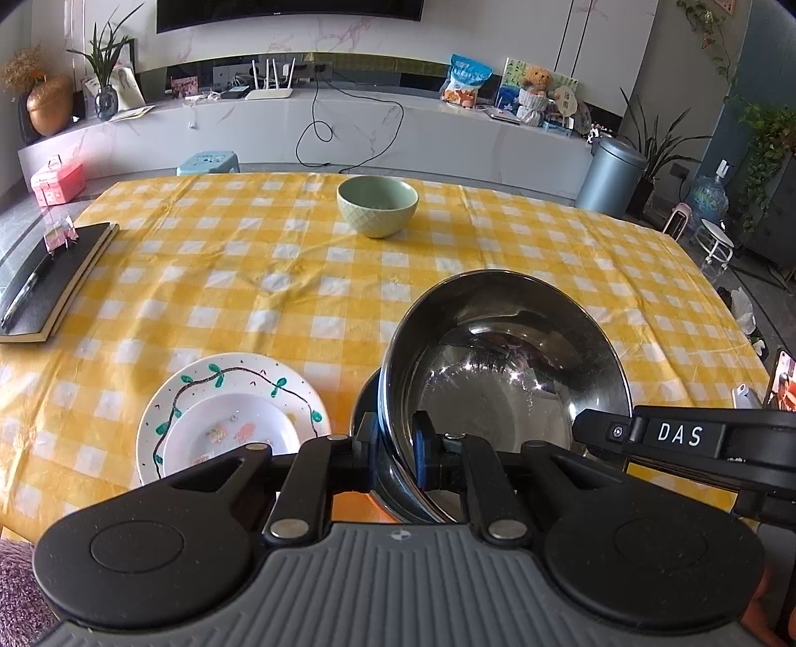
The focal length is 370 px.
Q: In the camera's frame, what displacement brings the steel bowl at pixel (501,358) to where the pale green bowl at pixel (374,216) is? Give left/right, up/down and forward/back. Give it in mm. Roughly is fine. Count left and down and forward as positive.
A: [78, -134, 192]
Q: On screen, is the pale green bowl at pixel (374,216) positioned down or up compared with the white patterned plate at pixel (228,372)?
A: up
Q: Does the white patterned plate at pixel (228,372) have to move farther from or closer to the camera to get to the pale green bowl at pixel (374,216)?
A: farther
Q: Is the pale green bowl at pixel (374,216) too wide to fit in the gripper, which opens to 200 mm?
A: no
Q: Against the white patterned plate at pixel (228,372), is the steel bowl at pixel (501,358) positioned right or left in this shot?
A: right
